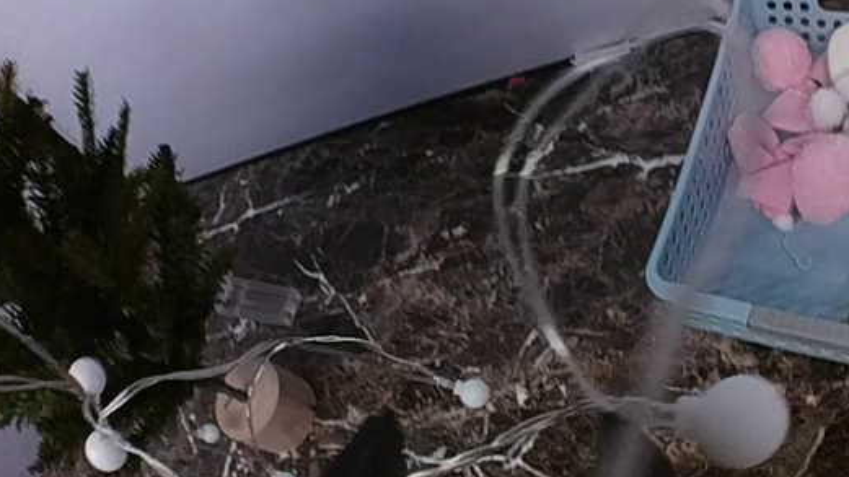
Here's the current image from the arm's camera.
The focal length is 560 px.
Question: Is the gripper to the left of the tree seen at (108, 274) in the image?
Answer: no

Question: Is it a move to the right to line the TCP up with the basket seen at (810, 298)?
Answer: yes

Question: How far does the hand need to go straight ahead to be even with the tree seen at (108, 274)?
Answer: 14.1 cm

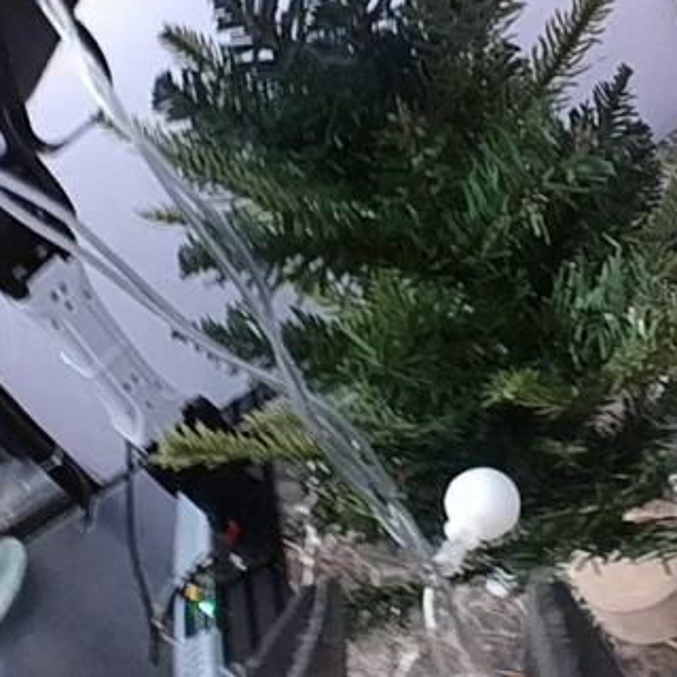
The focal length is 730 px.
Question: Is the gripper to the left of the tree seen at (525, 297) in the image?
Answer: yes

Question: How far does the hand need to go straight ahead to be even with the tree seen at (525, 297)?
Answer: 15.6 cm

